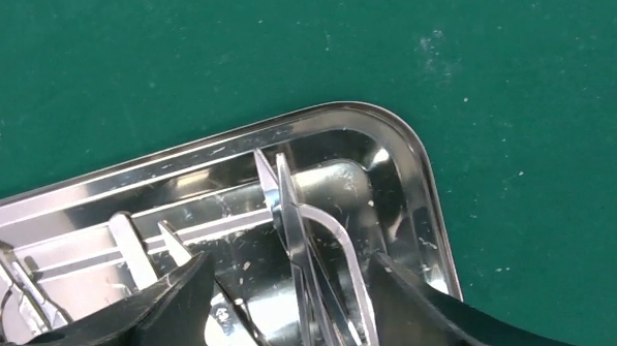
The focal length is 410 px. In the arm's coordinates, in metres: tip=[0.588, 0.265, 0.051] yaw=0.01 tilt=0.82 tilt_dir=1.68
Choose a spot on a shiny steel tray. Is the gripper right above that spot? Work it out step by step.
Shiny steel tray: pixel (359, 161)
Going straight down, the gripper lands at: (297, 253)
Error right in the image ≈ 0.025 m
Error up in the image ≈ 0.039 m
Image right, in the arm's axes = (cos(yaw), sin(yaw)) = (cos(0.01), sin(0.01)) = (1.000, 0.010)
Image up, in the arm's axes = (-sin(yaw), cos(yaw)) = (-0.010, 1.000)
Move = error right * image right + error up * image up = 0.025 * (1.000, 0.010) + 0.039 * (-0.010, 1.000) = (0.025, 0.039) m
New position = tip + move = (0.588, 0.265) + (0.025, 0.039) = (0.613, 0.304) m
Distance to move = sqrt(0.025^2 + 0.039^2) = 0.046 m
Lined up (within 0.02 m)? 0.046 >= 0.02, so no
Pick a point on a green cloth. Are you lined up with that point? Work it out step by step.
Green cloth: pixel (94, 64)
Going straight down, the gripper lands at: (297, 253)
Error right in the image ≈ -0.085 m
Error up in the image ≈ 0.080 m
Image right, in the arm's axes = (cos(yaw), sin(yaw)) = (cos(0.01), sin(0.01)) = (1.000, 0.010)
Image up, in the arm's axes = (-sin(yaw), cos(yaw)) = (-0.010, 1.000)
Move = error right * image right + error up * image up = -0.085 * (1.000, 0.010) + 0.080 * (-0.010, 1.000) = (-0.086, 0.079) m
New position = tip + move = (0.588, 0.265) + (-0.086, 0.079) = (0.502, 0.344) m
Distance to move = sqrt((-0.086)^2 + 0.079^2) = 0.117 m
Lined up (within 0.02 m)? 0.117 >= 0.02, so no
